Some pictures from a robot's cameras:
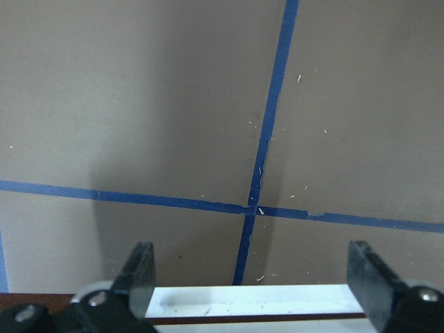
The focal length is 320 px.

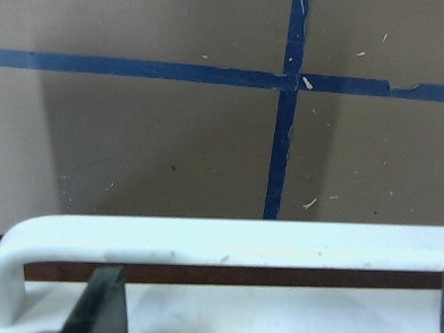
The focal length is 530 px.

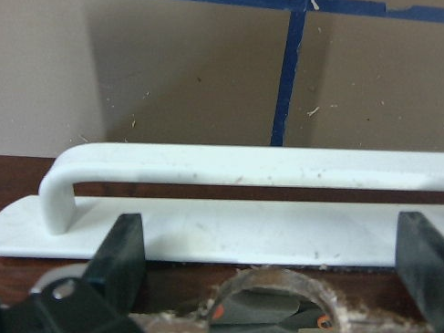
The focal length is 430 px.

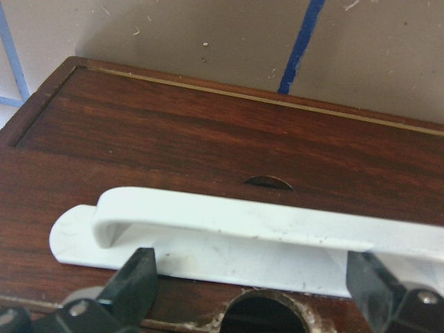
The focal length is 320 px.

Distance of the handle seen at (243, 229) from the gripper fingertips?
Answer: 32 millimeters.
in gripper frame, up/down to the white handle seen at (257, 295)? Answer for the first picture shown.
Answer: Down: 41 millimeters.
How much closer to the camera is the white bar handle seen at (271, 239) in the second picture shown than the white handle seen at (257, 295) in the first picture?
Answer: 43 millimeters.
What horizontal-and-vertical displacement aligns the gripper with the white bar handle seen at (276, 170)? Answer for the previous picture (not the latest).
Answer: Right: 2 millimeters, up: 22 millimeters.
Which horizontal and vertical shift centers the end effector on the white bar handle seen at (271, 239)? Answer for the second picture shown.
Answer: Left: 4 millimeters, up: 15 millimeters.
